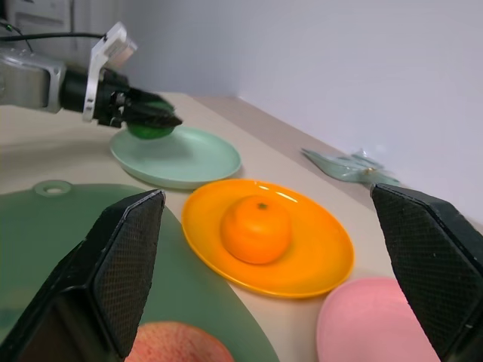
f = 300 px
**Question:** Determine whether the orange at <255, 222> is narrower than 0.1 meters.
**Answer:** yes

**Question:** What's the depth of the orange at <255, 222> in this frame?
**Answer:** about 31 centimeters

